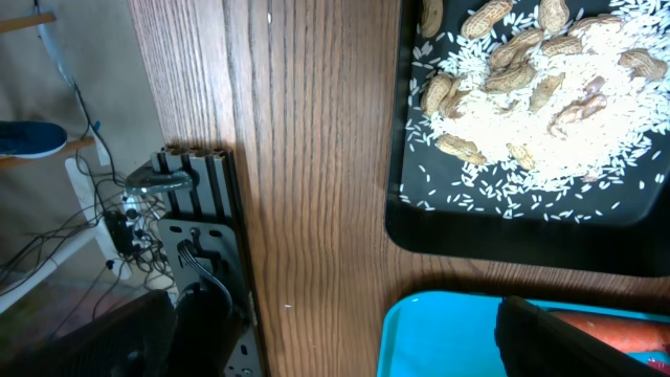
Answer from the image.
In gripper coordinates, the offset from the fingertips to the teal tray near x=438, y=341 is 3.8 inches to the right, 7.8 inches down and 6.1 inches forward.
